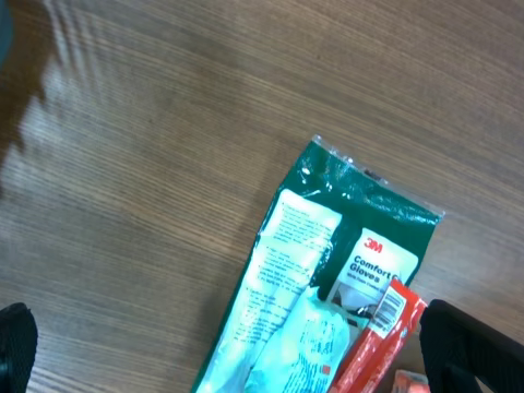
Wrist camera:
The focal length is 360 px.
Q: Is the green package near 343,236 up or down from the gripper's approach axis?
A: Down.
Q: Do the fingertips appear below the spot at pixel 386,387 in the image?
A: No.
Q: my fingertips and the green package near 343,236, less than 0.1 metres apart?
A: No.
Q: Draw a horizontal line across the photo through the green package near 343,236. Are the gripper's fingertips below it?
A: Yes.
